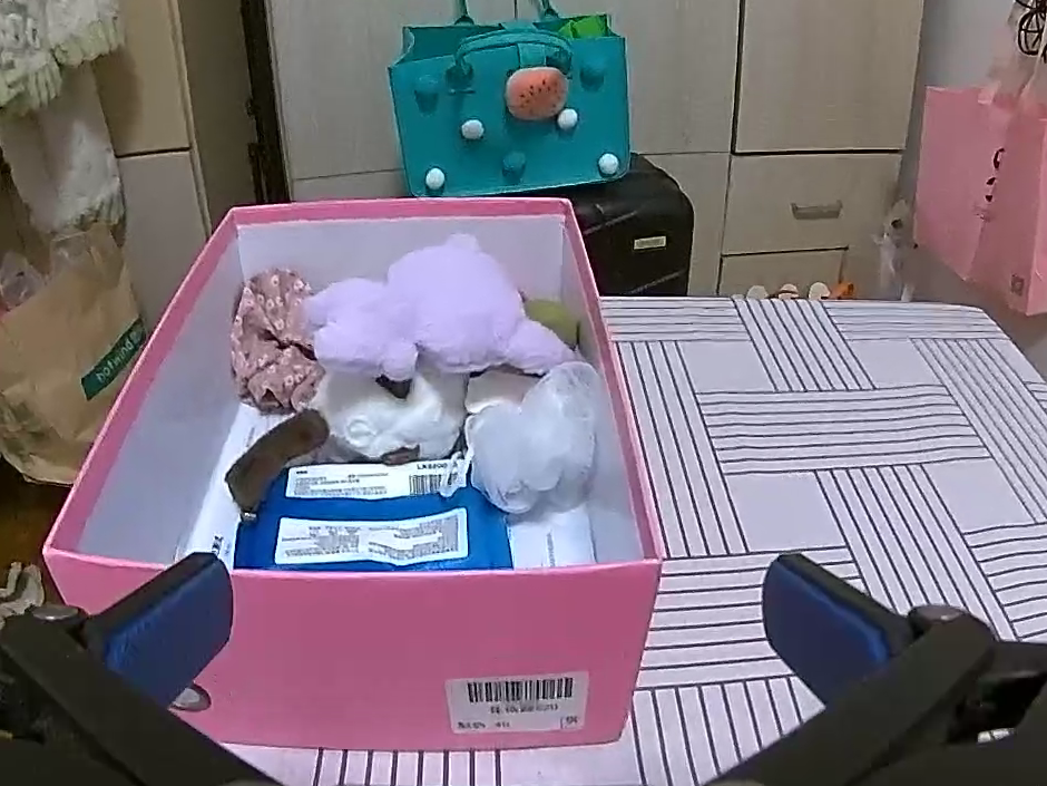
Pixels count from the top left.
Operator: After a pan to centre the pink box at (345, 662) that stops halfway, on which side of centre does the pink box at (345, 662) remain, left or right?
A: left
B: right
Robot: A
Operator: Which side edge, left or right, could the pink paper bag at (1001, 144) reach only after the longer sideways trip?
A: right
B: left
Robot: B
